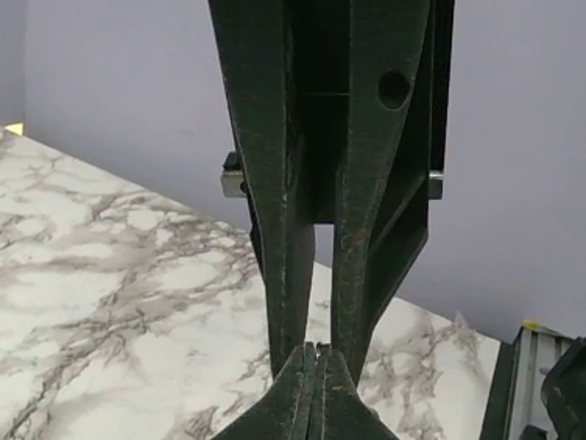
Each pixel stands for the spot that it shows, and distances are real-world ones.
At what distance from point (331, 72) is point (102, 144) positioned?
0.754 m

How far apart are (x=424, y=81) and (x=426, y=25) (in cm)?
1.9

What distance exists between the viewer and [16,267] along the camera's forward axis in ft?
1.916

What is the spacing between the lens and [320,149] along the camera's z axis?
0.187 meters

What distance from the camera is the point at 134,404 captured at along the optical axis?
0.458 meters

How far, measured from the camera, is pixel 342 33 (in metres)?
0.173

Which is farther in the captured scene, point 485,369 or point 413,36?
point 485,369

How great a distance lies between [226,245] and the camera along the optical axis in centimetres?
72.4

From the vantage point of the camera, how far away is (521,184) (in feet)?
2.216

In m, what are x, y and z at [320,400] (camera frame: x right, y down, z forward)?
(0.005, 0.032, 0.106)

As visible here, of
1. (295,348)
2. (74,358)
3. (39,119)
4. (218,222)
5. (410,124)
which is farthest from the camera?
(39,119)

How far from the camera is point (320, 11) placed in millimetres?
171

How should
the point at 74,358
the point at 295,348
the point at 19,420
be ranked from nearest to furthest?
1. the point at 295,348
2. the point at 19,420
3. the point at 74,358

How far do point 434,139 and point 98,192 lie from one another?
63.2cm

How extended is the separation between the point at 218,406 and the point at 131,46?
51.7cm

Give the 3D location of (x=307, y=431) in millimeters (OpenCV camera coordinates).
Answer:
(2, 32, 91)

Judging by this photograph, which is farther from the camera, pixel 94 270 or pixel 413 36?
pixel 94 270

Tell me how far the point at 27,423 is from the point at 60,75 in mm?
576

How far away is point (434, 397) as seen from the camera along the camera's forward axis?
55.5cm

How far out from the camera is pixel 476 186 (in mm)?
694

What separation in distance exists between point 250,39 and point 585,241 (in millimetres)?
612

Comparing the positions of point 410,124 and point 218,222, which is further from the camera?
point 218,222

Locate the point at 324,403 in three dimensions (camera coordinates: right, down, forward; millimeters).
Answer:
(6, 32, 103)
